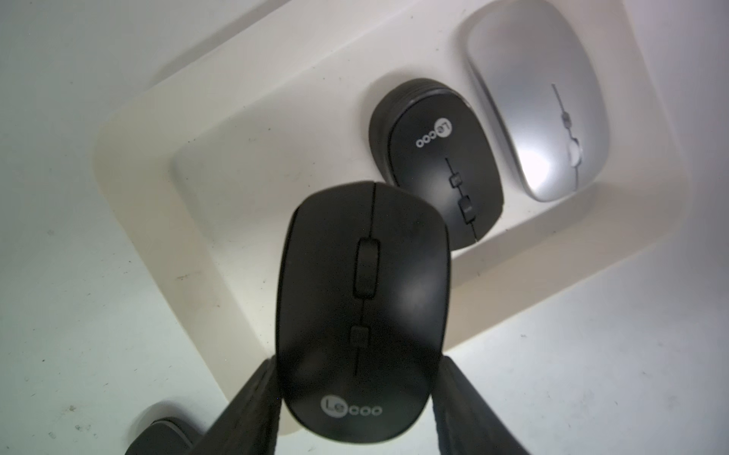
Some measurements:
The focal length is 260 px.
Question: Where is the round logo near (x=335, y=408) located with respect to the camera? Answer as x, y, z in cm, with axes x right, y down, z forward.
Answer: [-0.9, 5.9, 8.7]

